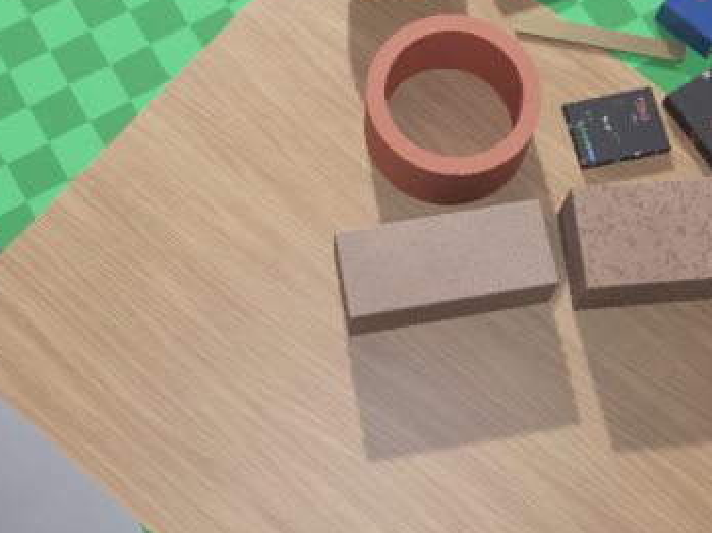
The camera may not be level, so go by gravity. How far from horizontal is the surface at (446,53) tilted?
90 deg

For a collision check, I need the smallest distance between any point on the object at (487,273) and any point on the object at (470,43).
0.7 in

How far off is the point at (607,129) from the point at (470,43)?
3.7 in

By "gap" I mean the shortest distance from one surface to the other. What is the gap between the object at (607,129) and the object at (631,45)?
0.8 in

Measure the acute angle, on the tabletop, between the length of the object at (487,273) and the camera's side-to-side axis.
10 deg

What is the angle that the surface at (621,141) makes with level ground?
0 deg

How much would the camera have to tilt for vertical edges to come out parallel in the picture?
73 deg

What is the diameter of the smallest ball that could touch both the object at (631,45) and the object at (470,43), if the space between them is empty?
1.1 in

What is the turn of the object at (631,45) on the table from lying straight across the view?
11 deg

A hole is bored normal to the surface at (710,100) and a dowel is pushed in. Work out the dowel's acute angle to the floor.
90 deg

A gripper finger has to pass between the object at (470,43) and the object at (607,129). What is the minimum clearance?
0.8 in

